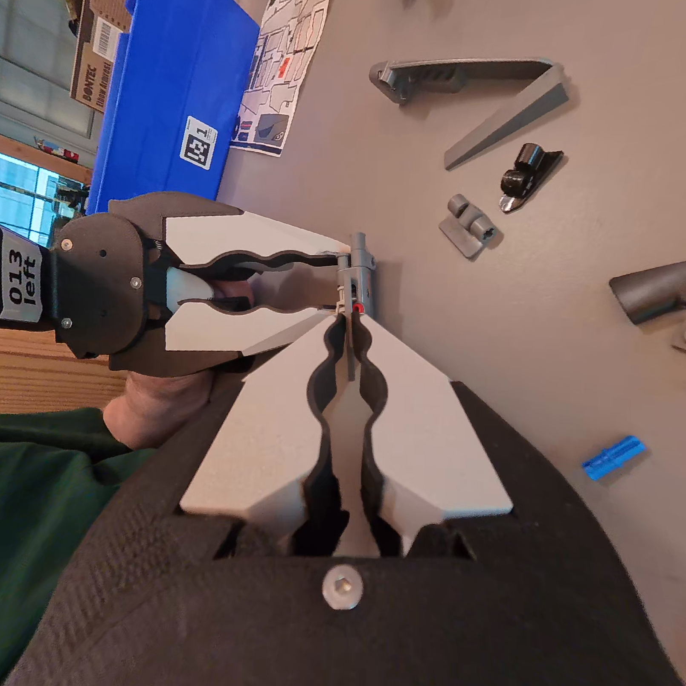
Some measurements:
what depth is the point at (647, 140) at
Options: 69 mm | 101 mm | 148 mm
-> 101 mm
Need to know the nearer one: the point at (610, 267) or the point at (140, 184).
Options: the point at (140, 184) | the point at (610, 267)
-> the point at (610, 267)
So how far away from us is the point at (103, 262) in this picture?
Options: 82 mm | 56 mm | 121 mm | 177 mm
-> 177 mm
